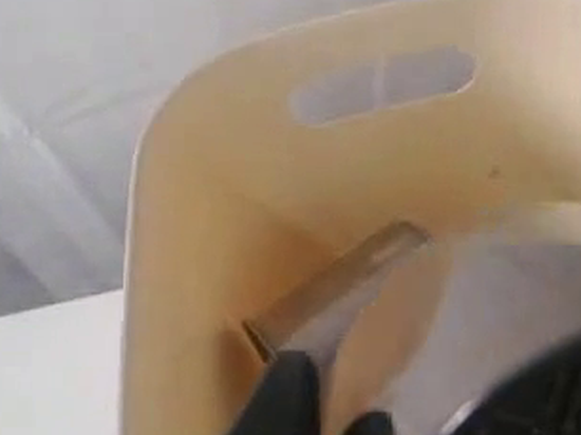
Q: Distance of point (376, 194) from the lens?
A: Point (376, 194) sits about 42.0 centimeters away.
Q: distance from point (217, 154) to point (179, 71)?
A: Straight line: 11.9 centimeters.
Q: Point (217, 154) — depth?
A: About 35.5 centimeters.
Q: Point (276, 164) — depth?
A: Point (276, 164) sits about 38.8 centimeters away.
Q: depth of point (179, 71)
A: It's 46.0 centimeters away.
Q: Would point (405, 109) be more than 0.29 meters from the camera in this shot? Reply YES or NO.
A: YES
